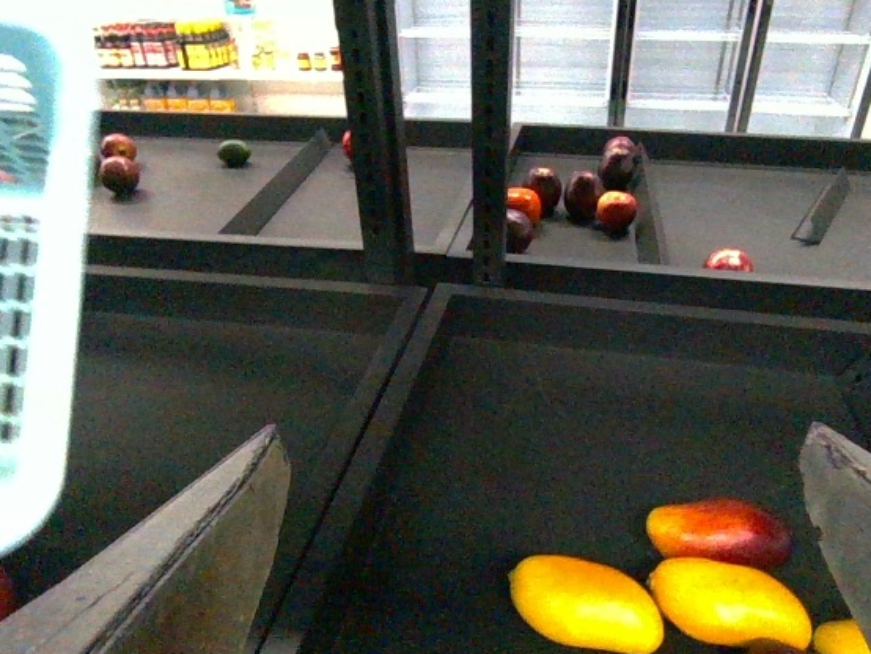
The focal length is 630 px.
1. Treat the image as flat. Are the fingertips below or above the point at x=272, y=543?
In the image, the fingertips are above the point at x=272, y=543.
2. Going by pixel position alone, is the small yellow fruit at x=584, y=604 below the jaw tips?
Yes.
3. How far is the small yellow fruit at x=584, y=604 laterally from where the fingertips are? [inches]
Looks like 2.8 in right.
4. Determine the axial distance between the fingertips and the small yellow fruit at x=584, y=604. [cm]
It's 22.4 cm.
